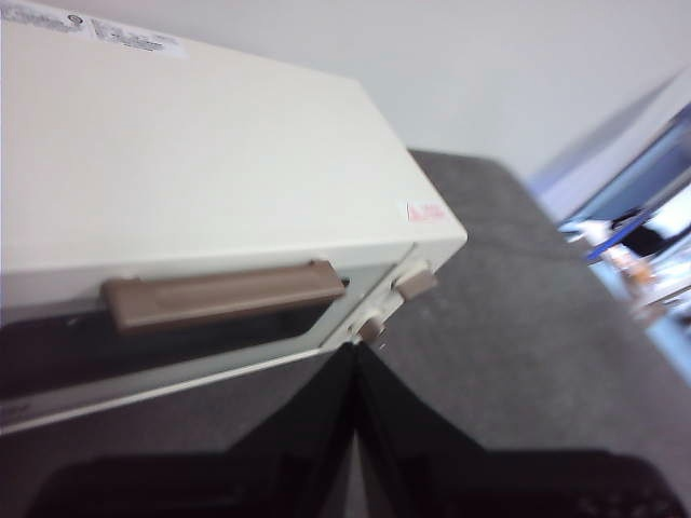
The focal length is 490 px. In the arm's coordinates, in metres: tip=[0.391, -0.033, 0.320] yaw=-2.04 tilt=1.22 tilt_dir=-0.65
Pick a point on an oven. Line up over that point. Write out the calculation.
Oven: pixel (205, 183)
Spot straight below the gripper: (240, 512)
Offset right in the image ≈ -0.052 m
Offset up in the image ≈ 0.171 m
Image right, in the arm's axes = (cos(yaw), sin(yaw)) = (cos(-2.04), sin(-2.04)) = (-0.452, -0.892)
Image up, in the arm's axes = (-sin(yaw), cos(yaw)) = (0.892, -0.452)
Move = offset right · image right + offset up · image up = -0.052 · (-0.452, -0.892) + 0.171 · (0.892, -0.452) = (0.176, -0.031) m
New position = tip + move = (0.391, -0.033) + (0.176, -0.031) = (0.567, -0.064) m
Distance to move = √(0.176² + (-0.031)²) = 0.179 m
Lined up to begin with (within 0.02 m)? 0.179 ≥ 0.02, so no
